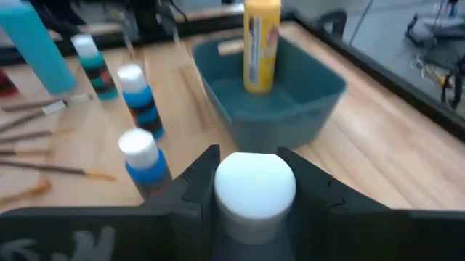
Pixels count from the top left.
- After trading the spots of the yellow bottle at (265,38) and the small blue paint bottle at (91,57), which way would the small blue paint bottle at (91,57) have moved in the picture, right or left?
- right
- Imagine showing someone this image flipped left-to-right; which object would they see farther left, the small blue paint bottle at (91,57) or the yellow bottle at (265,38)?
- the yellow bottle
